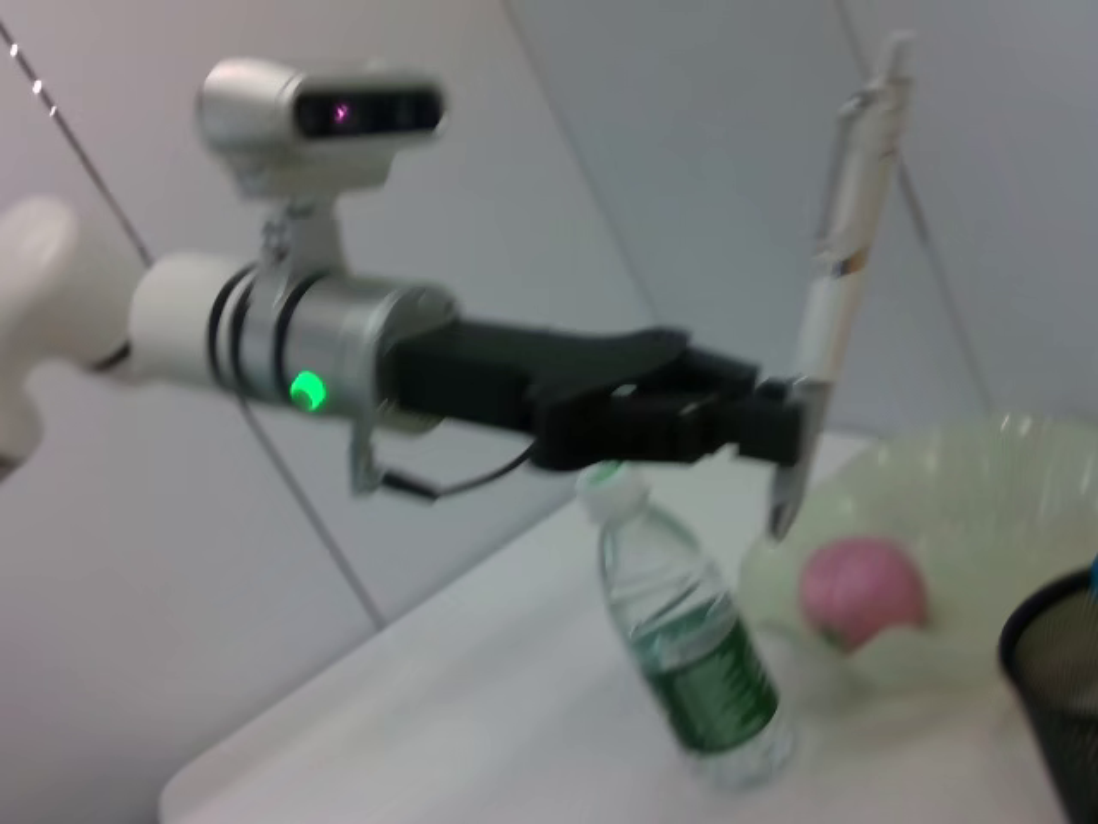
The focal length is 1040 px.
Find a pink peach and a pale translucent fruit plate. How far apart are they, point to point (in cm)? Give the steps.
Pink peach: at (865, 587), depth ≈ 55.1 cm
Pale translucent fruit plate: at (987, 488), depth ≈ 62.9 cm
Gap in the image plane ≈ 10.6 cm
Depth gap = 62.9 - 55.1 = 7.8 cm
Total distance = √(gap in the image plane² + depth gap²) = √(10.6² + 7.8²) = 13.2 cm
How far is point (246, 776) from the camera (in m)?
0.810
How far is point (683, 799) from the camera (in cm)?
55.0
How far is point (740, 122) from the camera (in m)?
0.742
